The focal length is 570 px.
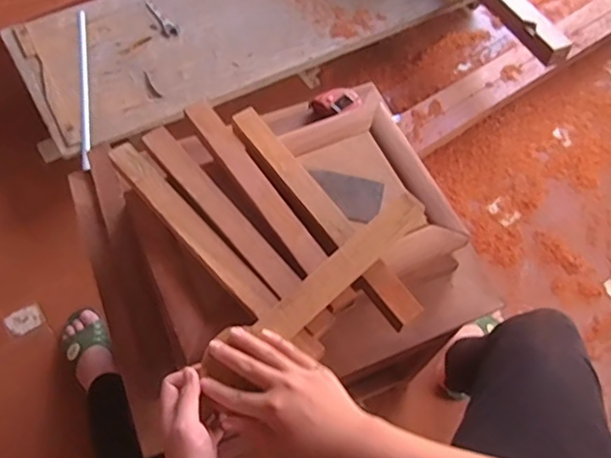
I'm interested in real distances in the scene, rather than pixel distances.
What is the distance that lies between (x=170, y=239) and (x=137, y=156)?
119 millimetres

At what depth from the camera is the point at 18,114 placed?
4.712 ft

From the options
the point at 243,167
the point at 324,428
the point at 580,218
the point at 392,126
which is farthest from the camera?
the point at 580,218

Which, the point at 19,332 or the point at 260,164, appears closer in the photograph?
the point at 260,164

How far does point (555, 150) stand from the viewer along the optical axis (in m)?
1.48

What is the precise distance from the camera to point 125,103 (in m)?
1.30

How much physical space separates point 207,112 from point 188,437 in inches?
16.00

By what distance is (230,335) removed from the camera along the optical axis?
1.876ft

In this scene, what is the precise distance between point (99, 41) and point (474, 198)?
3.255 ft

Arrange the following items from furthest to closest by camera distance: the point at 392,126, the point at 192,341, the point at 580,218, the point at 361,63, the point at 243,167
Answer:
1. the point at 361,63
2. the point at 580,218
3. the point at 392,126
4. the point at 243,167
5. the point at 192,341

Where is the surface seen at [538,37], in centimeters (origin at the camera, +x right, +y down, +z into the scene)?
(54.4, -44.7, 133.3)

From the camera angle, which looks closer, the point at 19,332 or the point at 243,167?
the point at 243,167

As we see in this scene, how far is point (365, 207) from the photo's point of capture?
72.0 centimetres

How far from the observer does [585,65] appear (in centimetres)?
160.7

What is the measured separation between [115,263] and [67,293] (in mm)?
574

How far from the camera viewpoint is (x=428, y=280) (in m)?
0.73

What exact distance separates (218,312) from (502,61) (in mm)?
1213

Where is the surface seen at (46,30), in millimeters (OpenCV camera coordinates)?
(-634, -487, 1398)

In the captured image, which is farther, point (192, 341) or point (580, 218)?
point (580, 218)

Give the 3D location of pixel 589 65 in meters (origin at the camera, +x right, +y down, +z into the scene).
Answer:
(0.801, -0.461, 1.611)

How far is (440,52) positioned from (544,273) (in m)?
0.69

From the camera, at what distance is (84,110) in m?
1.27

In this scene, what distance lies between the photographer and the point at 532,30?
1345 mm
